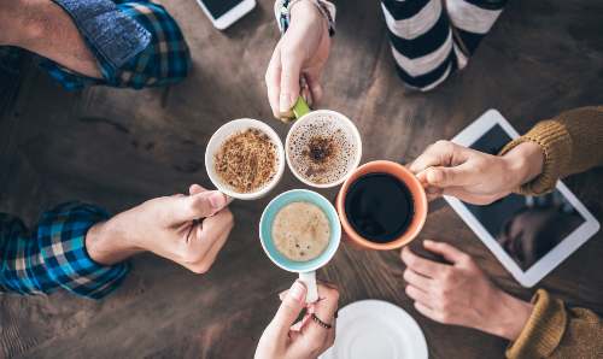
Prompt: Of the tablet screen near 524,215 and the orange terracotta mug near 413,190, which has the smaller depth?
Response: Looks like the orange terracotta mug.

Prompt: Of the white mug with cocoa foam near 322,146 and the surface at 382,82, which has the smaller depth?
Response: Looks like the white mug with cocoa foam near 322,146.

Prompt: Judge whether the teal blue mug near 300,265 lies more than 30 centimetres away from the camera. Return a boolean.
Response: True

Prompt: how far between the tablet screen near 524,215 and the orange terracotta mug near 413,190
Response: Looks like 21.0 centimetres.

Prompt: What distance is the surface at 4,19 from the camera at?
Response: Looks like 58.9 centimetres.

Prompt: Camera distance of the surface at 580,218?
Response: Depth: 71.7 centimetres.

